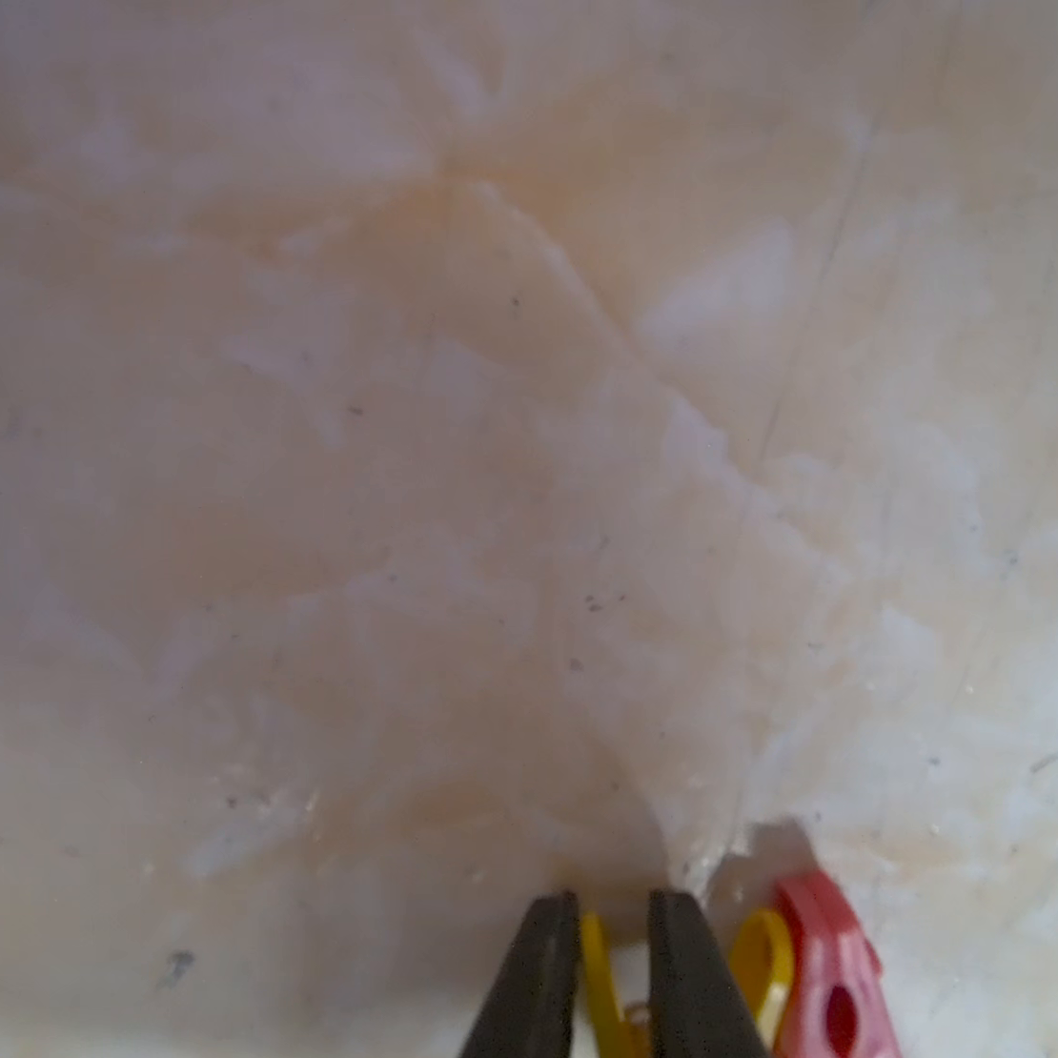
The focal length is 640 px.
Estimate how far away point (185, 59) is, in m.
0.078
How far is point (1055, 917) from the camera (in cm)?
10.8
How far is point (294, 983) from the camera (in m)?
0.093
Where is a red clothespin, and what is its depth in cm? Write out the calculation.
Pixel: (837, 1042)
Opposite edges: (780, 1031), (884, 1003)
Apparent span = √((884 − 780)² + (1031 − 1003)²) = 108 px
True span ≈ 1.6 cm
Depth = focal length × true span ÷ apparent span = 640 × 1.6 ÷ 108 = 9.5 cm
